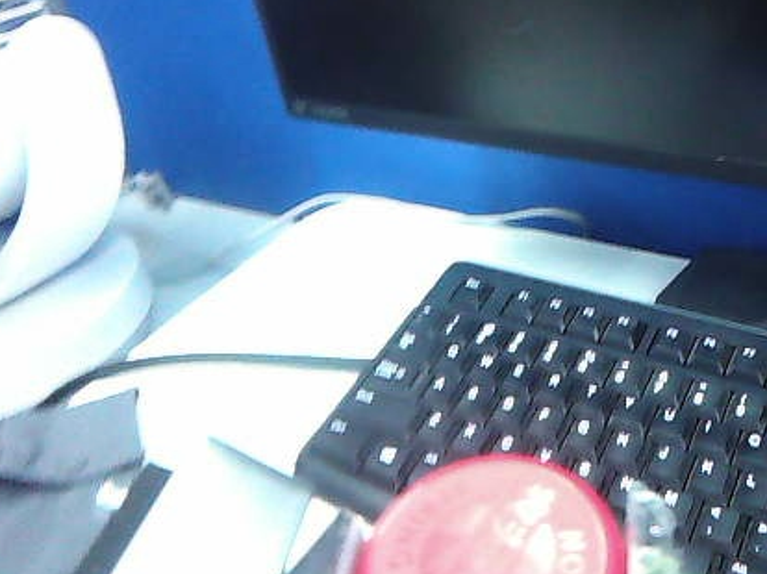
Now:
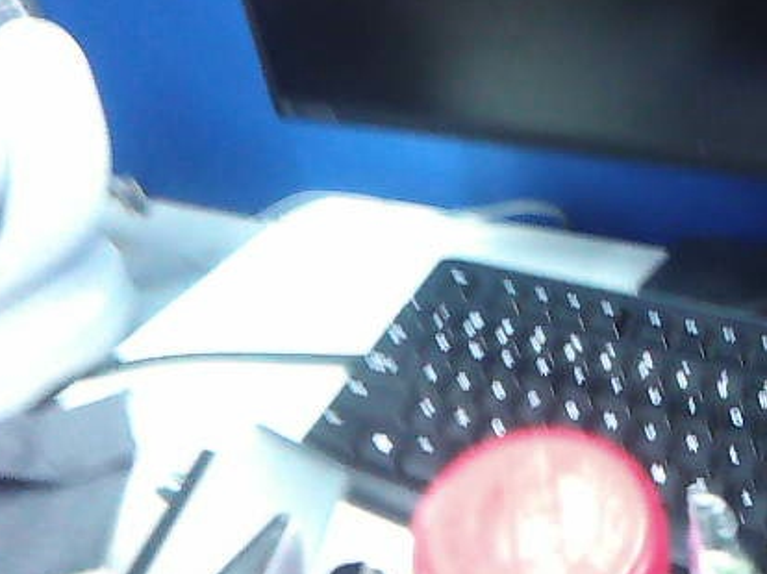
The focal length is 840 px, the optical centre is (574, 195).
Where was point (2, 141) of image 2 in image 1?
[19, 136]
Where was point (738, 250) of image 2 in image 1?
[763, 264]
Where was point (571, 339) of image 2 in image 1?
[585, 352]
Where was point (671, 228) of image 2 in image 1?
[695, 239]
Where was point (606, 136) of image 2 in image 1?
[624, 142]
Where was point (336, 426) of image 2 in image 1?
[338, 435]
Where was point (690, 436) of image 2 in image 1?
[704, 458]
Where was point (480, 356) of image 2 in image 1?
[490, 366]
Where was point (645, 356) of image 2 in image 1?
[661, 372]
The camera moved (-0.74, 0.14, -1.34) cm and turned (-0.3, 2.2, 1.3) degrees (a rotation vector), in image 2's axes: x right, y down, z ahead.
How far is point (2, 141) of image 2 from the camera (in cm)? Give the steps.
In image 1: (19, 136)
Lens distortion: small
Corrected for the turn = (19, 136) rotated by (0.3, -2.2, -1.3) degrees = (-30, 143)
Shift in x = -30 - 2 = -32 px
Pixels from centre = -30 - 574 = -604 px
Depth = (focal length * move right - pixels from centre * move ahead) / shift = (840 * (-0.74) - (-604) * (-1.34)) / (-32) = (-621.6 - 809.36) / (-32) = -1430.96 / (-32) = 44.7 cm
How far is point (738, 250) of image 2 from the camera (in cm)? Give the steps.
In image 1: (763, 264)
Lens distortion: small
Corrected for the turn = (763, 264) rotated by (0.3, -2.2, -1.3) degrees = (731, 255)
Shift in x = 731 - 738 = -7 px, too small to triangulate
Depth: about 50.2 cm
